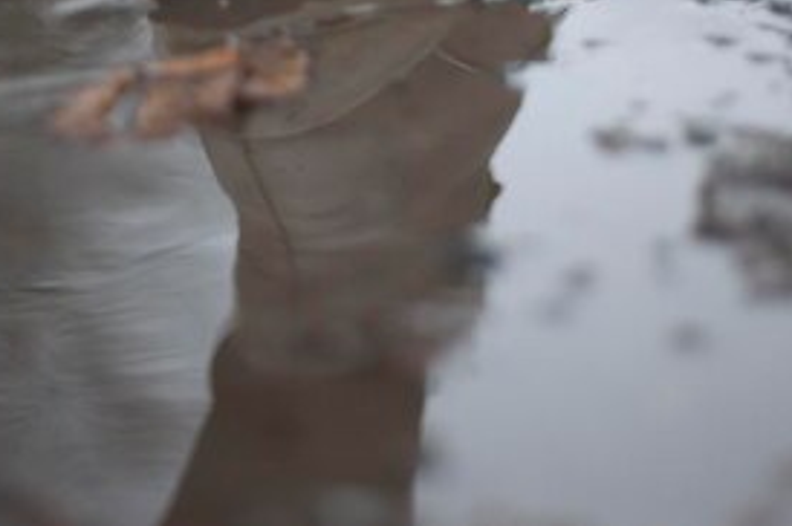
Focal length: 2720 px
Question: What depth does the camera see the fallen leaf @ (183, 93) at?
[A] 103.1 centimeters [B] 73.5 centimeters
Answer: [A]

Question: What's the physical length of the fallen leaf @ (183, 93)?
[A] 5.2 centimeters [B] 9.9 centimeters
Answer: [B]

